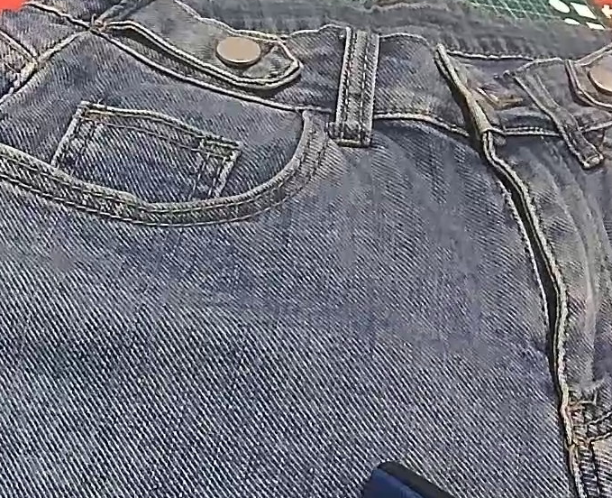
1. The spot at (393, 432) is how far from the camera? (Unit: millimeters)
163
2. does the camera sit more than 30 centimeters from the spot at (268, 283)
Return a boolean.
false
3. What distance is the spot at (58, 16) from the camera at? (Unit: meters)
0.226
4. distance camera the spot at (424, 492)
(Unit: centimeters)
11.9
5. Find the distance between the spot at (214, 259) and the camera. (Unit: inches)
7.2
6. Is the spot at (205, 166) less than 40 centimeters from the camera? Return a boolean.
true
